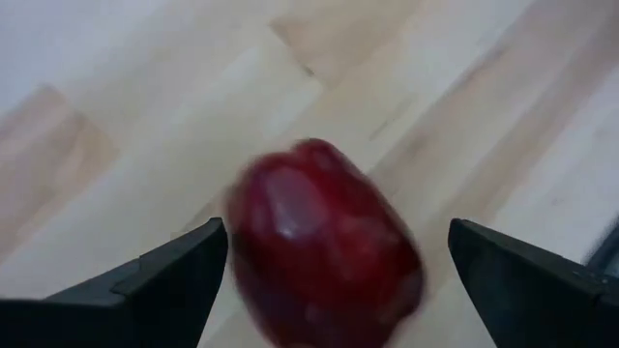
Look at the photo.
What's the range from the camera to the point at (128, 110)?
144mm.
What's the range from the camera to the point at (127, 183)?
144mm.
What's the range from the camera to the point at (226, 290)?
153mm.
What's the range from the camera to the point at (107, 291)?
59mm.
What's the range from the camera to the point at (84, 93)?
140mm.
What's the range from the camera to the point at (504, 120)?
184mm.
